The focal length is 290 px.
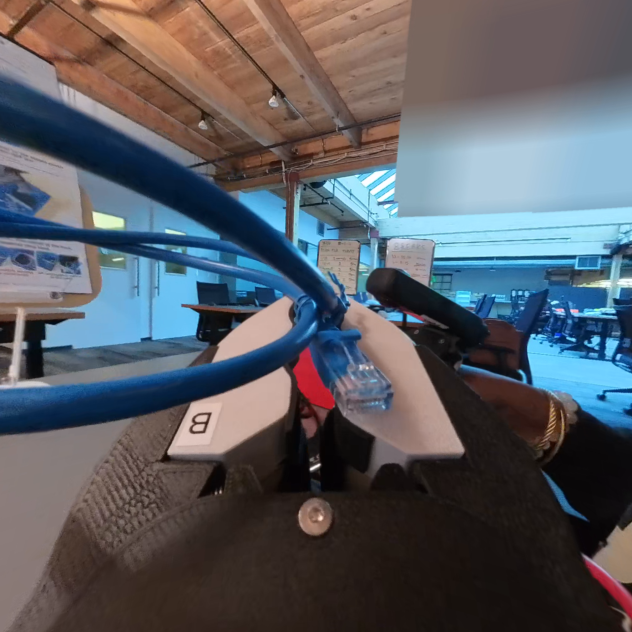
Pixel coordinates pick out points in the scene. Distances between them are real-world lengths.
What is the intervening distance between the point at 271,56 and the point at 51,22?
2131mm

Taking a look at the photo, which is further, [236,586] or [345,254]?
[345,254]

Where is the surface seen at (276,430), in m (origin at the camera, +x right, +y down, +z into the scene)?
(-0.009, 0.027, 0.068)

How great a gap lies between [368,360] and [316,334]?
1.7cm

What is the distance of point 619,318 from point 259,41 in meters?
4.533

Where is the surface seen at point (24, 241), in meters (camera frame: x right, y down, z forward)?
(-0.436, -0.111, 0.435)

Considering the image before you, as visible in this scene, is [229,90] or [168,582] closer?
[168,582]

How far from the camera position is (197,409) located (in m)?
0.073

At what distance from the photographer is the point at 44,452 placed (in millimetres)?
303

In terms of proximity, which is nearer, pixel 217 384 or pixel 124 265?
pixel 217 384

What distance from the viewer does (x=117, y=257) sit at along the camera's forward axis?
4433mm

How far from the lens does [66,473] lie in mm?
270

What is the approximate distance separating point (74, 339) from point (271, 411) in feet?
16.965

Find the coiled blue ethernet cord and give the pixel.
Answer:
(131,172)

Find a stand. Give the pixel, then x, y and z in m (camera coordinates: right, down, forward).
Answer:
(18, 342), at (-0.467, 0.042, 0.455)

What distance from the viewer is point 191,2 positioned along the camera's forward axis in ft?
8.585

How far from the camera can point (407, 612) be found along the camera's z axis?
3.9 centimetres

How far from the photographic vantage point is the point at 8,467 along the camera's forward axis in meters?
0.276

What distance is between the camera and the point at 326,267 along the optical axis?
1.719 m
